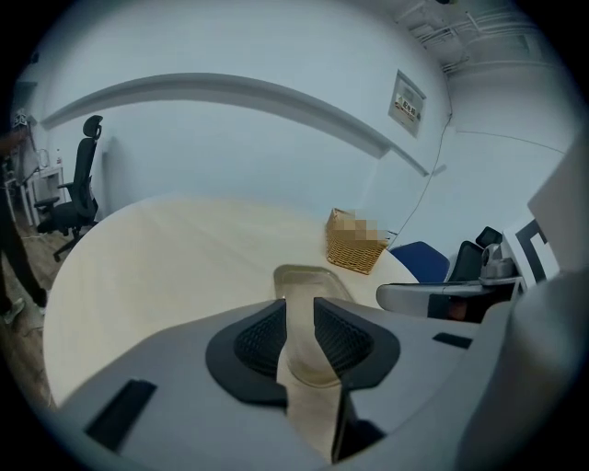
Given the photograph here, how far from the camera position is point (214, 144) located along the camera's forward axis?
797 mm

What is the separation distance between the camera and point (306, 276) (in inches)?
10.78

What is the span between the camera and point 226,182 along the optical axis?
0.937 m

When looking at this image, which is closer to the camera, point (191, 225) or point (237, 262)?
point (237, 262)

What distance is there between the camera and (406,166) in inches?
40.52

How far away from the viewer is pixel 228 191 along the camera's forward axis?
38.21 inches

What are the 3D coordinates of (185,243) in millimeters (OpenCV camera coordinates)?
(-238, 22, 253)

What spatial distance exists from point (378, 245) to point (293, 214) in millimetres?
380

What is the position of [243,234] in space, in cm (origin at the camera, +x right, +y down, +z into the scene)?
(-13.6, 0.2, 34.9)

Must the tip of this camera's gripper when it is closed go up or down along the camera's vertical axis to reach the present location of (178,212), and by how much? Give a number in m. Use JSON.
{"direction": "up", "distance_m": 0.118}

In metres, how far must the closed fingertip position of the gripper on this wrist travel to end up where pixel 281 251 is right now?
0.222

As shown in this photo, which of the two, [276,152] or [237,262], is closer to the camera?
[237,262]

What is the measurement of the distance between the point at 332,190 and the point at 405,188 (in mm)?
778

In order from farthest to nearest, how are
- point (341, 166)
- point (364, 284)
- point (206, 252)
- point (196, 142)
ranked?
point (341, 166)
point (196, 142)
point (364, 284)
point (206, 252)

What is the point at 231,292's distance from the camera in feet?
0.659

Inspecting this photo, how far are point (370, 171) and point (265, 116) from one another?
3.218 feet

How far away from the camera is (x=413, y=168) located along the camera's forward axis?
1.051m

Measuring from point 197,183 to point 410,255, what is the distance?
60.40 inches

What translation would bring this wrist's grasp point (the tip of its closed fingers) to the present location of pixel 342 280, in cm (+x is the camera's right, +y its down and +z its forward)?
(9.8, 5.2, 18.3)

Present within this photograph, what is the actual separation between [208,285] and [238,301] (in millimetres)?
57

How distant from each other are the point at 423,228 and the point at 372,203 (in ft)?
2.133

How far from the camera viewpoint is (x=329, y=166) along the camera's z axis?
40.72 inches

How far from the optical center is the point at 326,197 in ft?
3.769

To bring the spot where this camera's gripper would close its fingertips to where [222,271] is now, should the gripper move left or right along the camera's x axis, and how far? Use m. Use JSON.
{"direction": "left", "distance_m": 0.140}

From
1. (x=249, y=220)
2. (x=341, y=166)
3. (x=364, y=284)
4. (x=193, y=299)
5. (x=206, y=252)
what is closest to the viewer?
(x=193, y=299)

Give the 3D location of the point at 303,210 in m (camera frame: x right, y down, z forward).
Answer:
(0.065, -0.197, 1.164)

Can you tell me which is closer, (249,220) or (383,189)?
(249,220)
